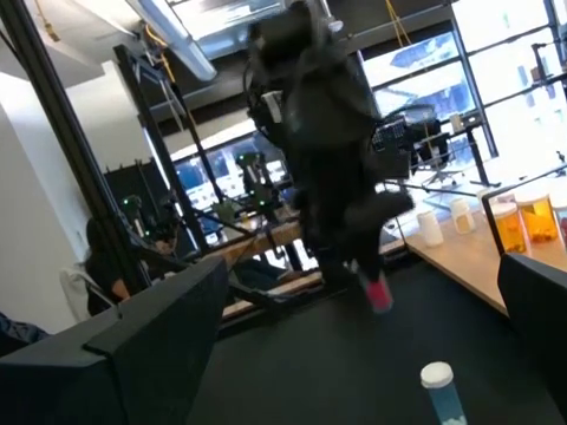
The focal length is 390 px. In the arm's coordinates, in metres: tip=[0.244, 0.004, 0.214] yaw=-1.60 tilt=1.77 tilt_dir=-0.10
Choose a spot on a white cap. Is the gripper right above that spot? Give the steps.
White cap: pixel (436, 372)
Where the gripper would land: below the picture
Gap right in the picture ≈ 0.022 m
Gap up in the picture ≈ 0.200 m
Picture right, in the arm's axes = (cos(yaw), sin(yaw)) = (cos(-1.60), sin(-1.60)) = (-0.029, -1.000)
Picture up, in the arm's axes = (-sin(yaw), cos(yaw)) = (1.000, -0.029)
Move = gap right × picture right + gap up × picture up = 0.022 × (-0.029, -1.000) + 0.200 × (1.000, -0.029) = (0.199, -0.028) m
Target = tip + move = (0.244, 0.004) + (0.199, -0.028) = (0.443, -0.024) m
Length of the move = √(0.199² + (-0.028)²) = 0.201 m
Lined up (within 0.02 m)? 0.201 ≥ 0.02, so no
